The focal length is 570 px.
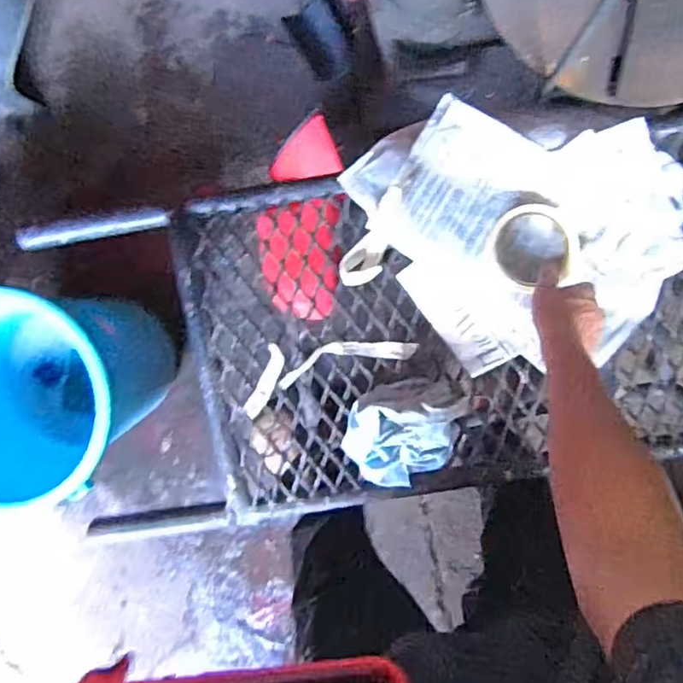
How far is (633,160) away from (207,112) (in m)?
0.960

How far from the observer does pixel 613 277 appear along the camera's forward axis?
1.968 feet

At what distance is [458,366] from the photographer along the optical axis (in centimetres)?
67.6

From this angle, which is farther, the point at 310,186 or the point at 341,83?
the point at 341,83

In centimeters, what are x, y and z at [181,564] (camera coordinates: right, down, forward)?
(-33.8, 48.7, 142.4)

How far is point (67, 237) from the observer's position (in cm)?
74.0

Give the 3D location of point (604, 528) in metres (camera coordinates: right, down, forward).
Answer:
(0.165, 0.116, 0.347)

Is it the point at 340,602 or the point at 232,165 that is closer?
the point at 340,602

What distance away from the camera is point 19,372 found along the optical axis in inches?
46.21

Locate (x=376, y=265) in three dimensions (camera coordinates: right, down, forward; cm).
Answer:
(4.4, -9.2, 65.9)

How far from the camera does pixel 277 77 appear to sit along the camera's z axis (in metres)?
1.165

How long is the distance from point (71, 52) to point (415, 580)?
134.2 centimetres

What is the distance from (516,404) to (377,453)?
0.568ft

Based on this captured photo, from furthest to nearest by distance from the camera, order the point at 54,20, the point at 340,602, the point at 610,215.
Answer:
the point at 54,20, the point at 340,602, the point at 610,215

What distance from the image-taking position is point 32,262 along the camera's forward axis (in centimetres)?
133.0

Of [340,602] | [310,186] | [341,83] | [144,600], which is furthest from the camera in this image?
[144,600]

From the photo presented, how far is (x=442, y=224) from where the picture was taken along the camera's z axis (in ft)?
2.085

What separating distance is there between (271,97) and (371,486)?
0.853 metres

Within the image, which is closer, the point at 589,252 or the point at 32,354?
the point at 589,252

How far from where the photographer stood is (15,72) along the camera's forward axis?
117.9 centimetres

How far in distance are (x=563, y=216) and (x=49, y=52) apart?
1.172 metres

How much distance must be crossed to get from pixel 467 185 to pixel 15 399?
0.956m

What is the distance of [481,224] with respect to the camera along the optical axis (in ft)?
2.060
